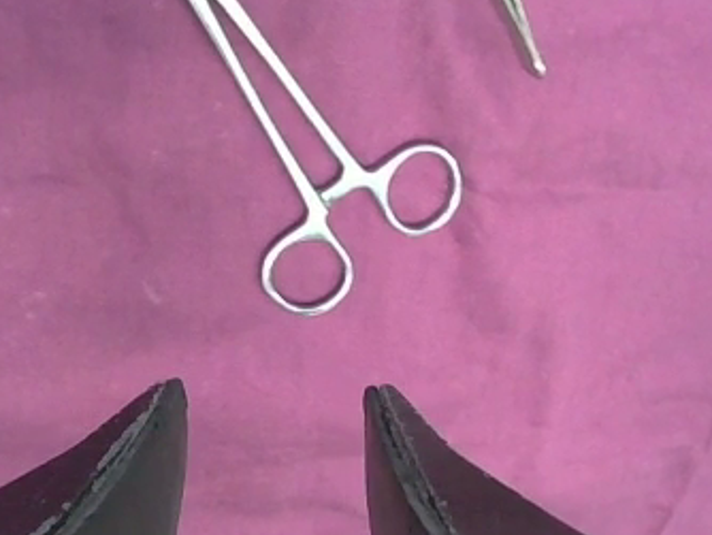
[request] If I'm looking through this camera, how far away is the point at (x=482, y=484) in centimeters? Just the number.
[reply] 9.6
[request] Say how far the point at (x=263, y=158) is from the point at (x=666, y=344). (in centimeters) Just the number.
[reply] 19.7
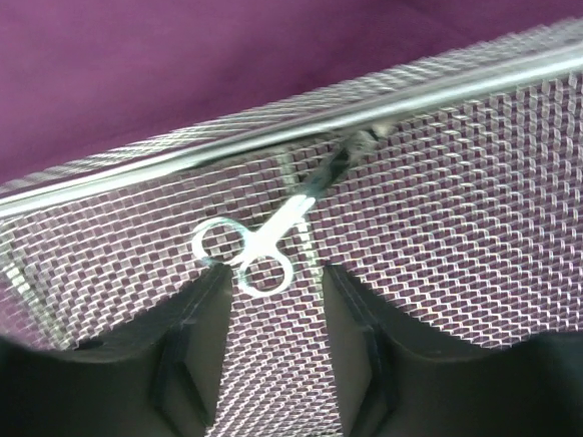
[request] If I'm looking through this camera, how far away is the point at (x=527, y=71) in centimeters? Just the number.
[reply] 9.7
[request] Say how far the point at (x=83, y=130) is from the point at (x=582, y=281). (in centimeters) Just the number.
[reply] 25.1
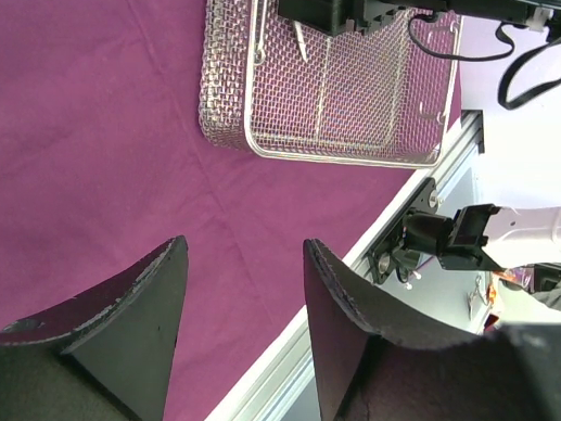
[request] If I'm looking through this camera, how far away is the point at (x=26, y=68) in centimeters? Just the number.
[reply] 25.2
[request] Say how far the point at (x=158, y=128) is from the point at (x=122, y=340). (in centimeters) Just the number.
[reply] 26.9
